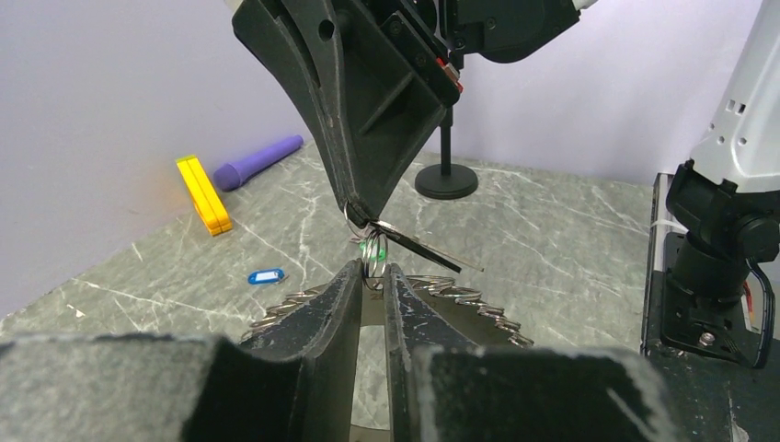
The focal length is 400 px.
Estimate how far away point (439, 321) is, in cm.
9.0
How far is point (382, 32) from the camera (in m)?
0.178
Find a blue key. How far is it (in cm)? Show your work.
Position in the image: (267, 275)
Endpoints: (247, 279), (284, 274)
Size in pixels = sqrt((284 - 247)^2 + (279 - 274)^2) = 37 px
Physical size: about 5.1 cm
Distance = focal length * physical size / size in pixels = 400 * 5.1 / 37 = 55.1 cm
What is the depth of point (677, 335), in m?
0.390
